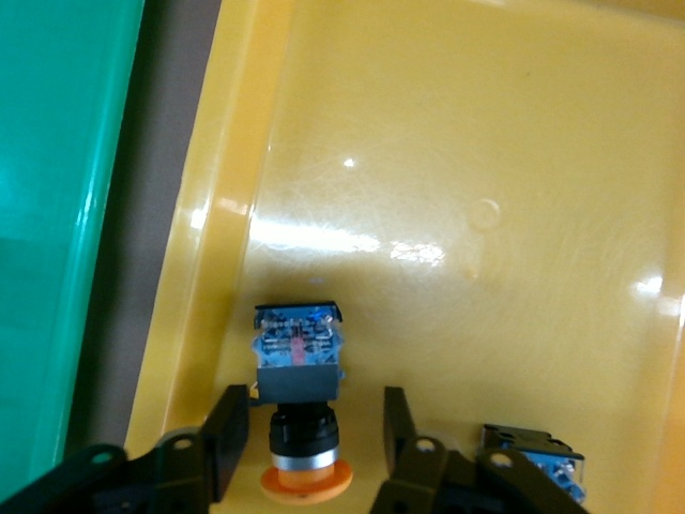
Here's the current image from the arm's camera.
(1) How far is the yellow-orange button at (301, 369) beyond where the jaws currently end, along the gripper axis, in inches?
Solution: 0.2 inches
